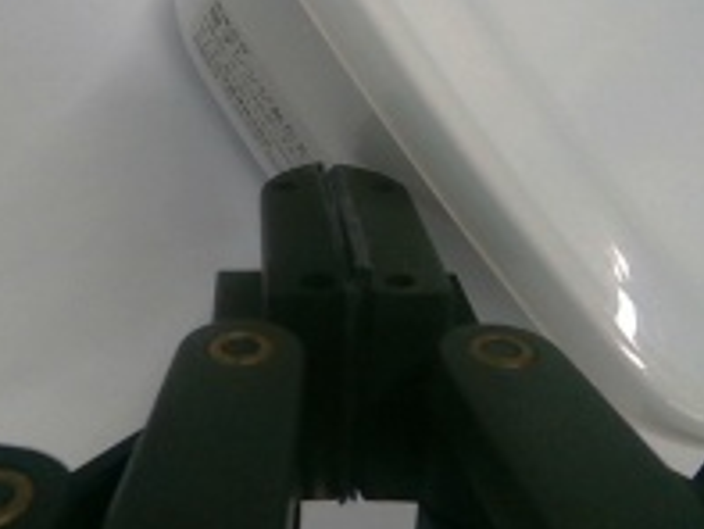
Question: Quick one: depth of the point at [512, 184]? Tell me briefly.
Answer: About 94 mm from the camera.

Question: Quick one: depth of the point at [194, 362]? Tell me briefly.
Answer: About 77 mm from the camera.

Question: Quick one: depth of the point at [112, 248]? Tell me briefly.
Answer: About 130 mm from the camera.

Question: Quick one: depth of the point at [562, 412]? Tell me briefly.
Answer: About 73 mm from the camera.

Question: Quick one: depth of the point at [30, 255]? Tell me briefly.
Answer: About 124 mm from the camera.

